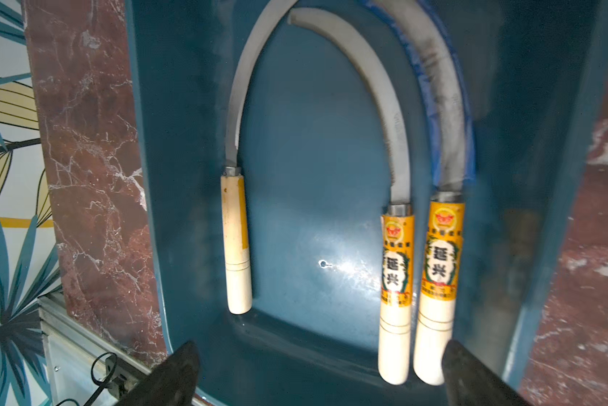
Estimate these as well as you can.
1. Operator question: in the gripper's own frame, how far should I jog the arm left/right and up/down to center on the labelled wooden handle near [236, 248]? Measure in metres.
0.079 m to the left; 0.041 m down
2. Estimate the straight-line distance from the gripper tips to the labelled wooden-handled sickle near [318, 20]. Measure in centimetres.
19.8 cm
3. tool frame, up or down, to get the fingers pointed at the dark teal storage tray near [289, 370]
down
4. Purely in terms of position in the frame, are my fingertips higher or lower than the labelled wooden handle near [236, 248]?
lower
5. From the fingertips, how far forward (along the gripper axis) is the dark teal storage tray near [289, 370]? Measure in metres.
0.081 m
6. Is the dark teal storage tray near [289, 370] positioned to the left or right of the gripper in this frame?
left
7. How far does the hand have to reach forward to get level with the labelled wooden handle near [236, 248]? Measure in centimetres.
12.8 cm
